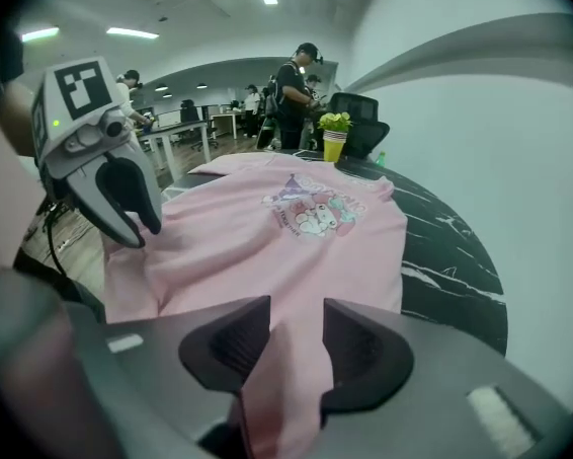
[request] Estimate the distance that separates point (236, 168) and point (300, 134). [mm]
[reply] 1494 mm
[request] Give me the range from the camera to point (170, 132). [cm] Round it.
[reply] 127 cm
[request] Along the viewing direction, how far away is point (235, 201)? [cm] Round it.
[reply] 27 cm
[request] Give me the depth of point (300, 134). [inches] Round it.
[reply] 60 in
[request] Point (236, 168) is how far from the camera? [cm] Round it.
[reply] 36 cm
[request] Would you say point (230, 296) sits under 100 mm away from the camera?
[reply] No
